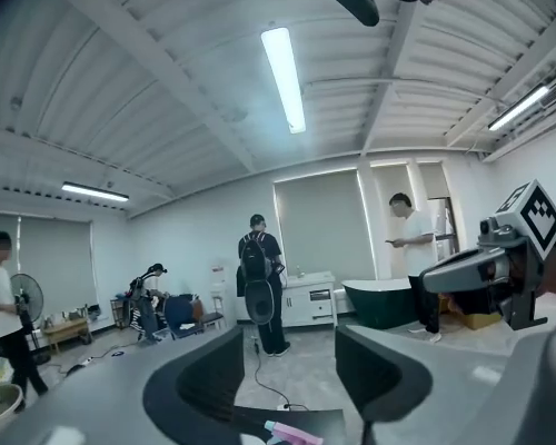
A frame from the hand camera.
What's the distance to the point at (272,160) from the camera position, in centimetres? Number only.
282.1
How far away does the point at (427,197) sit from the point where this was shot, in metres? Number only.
2.473
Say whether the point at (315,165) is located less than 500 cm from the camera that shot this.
Yep
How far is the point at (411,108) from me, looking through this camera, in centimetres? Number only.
170.4
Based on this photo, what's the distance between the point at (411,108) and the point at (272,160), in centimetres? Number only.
223.9
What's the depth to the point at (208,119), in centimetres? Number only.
159.7
